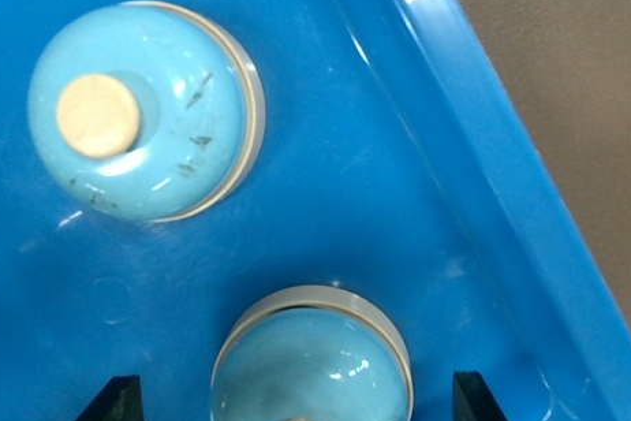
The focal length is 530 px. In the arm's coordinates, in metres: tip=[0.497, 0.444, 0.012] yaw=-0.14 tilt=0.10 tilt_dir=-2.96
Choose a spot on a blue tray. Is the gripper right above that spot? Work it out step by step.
Blue tray: pixel (400, 189)
Spot straight below the gripper: (297, 383)
Offset right in the picture: about 0.032 m
Offset up in the picture: about 0.059 m
Picture right, in the arm's axes = (cos(yaw), sin(yaw)) = (cos(-0.14), sin(-0.14)) = (0.990, -0.140)
Picture up, in the arm's axes = (-sin(yaw), cos(yaw)) = (0.140, 0.990)
Move = offset right * picture right + offset up * picture up = 0.032 * (0.990, -0.140) + 0.059 * (0.140, 0.990) = (0.040, 0.054) m
New position = tip + move = (0.497, 0.444) + (0.040, 0.054) = (0.537, 0.498) m
Length of the move = sqrt(0.040^2 + 0.054^2) = 0.067 m
Lined up (within 0.02 m)? 0.067 >= 0.02, so no
